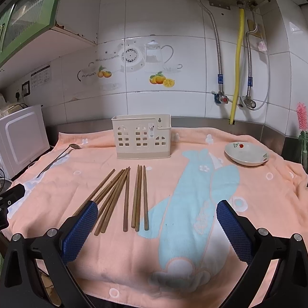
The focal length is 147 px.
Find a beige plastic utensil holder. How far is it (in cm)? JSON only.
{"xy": [142, 137], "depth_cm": 46.9}
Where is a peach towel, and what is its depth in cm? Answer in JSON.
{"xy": [263, 201], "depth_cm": 28.2}
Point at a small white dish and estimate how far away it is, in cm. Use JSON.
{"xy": [246, 154], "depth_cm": 49.7}
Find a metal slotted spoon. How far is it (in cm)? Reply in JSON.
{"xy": [74, 146], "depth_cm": 56.3}
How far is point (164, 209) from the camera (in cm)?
29.8
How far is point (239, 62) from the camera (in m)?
0.43
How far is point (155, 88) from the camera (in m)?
0.54
